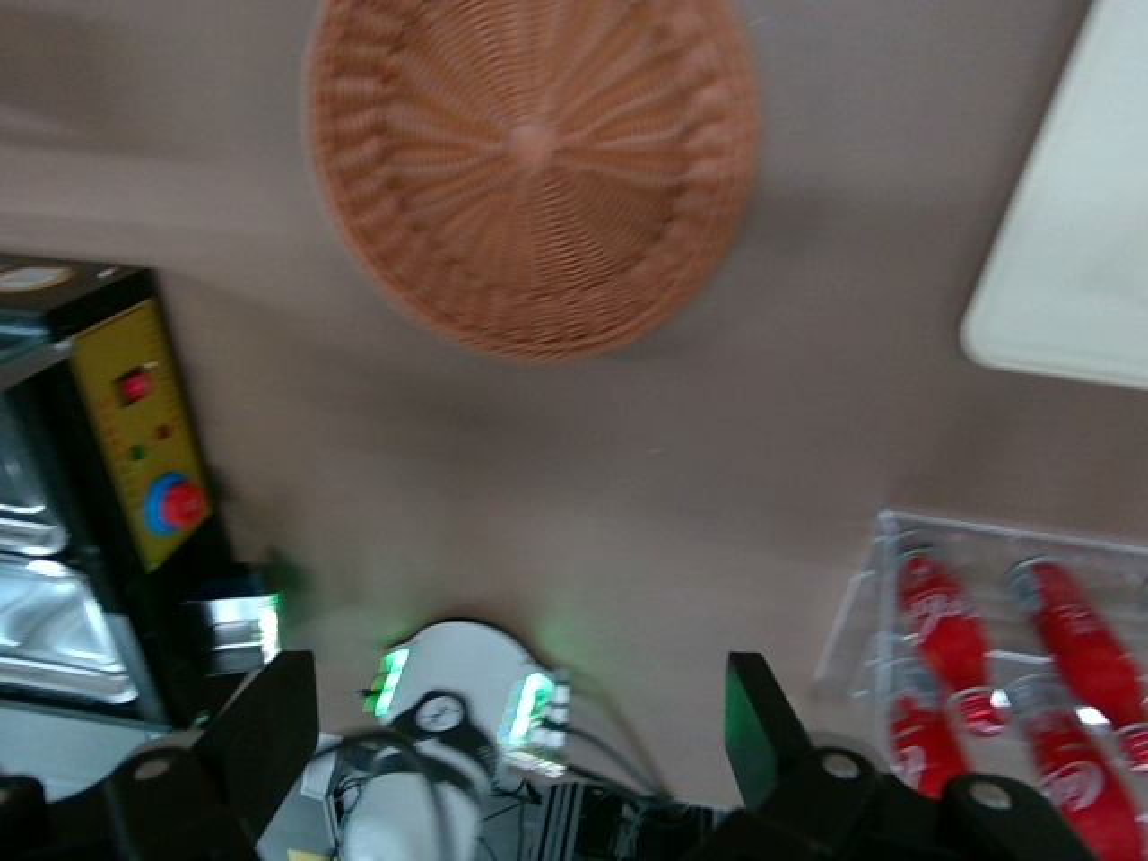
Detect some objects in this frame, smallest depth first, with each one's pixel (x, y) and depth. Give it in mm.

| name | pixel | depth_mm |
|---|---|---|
| white plastic tray | [1062, 289] | 491 |
| round wicker basket | [528, 180] | 499 |
| red soda bottle | [1075, 774] | 510 |
| red soda bottle | [951, 641] | 514 |
| red soda bottle | [1089, 659] | 523 |
| red soda bottle | [926, 752] | 525 |
| clear plastic bin | [54, 635] | 704 |
| clear plastic bin | [852, 678] | 710 |

